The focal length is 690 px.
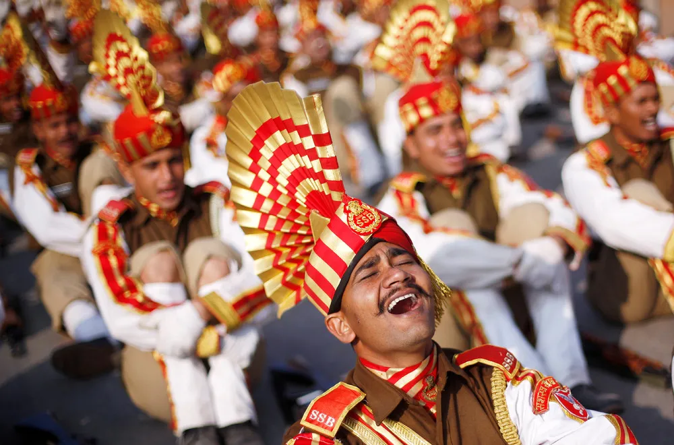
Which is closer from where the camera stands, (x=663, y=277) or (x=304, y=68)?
(x=663, y=277)

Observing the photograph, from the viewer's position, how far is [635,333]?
3820 millimetres

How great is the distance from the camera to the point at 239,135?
2.16 metres

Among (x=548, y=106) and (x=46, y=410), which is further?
(x=548, y=106)

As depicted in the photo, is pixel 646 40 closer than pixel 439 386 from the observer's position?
No

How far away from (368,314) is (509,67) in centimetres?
672

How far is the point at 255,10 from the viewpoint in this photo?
11.0m

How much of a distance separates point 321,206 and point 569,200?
2341 millimetres

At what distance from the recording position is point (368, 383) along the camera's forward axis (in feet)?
6.72

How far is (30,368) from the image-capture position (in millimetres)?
4496

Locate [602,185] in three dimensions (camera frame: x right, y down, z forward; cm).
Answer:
(141, -20, 369)

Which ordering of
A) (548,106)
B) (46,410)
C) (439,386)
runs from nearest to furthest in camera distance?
(439,386) → (46,410) → (548,106)

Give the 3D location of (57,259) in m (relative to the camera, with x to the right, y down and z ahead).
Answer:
(-1.89, 0.25, 4.70)

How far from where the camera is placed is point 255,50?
10.2 metres

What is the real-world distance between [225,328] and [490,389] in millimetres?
1461

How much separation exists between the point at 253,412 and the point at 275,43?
225 inches

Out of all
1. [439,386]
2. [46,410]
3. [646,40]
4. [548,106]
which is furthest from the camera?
[548,106]

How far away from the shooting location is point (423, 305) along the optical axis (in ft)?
6.59

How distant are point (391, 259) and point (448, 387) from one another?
0.41 m

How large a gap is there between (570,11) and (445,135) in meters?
1.20

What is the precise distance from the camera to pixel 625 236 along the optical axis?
11.6 ft

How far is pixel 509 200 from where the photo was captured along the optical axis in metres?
3.70

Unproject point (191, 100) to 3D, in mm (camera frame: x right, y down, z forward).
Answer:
(-1530, -1276, 7277)
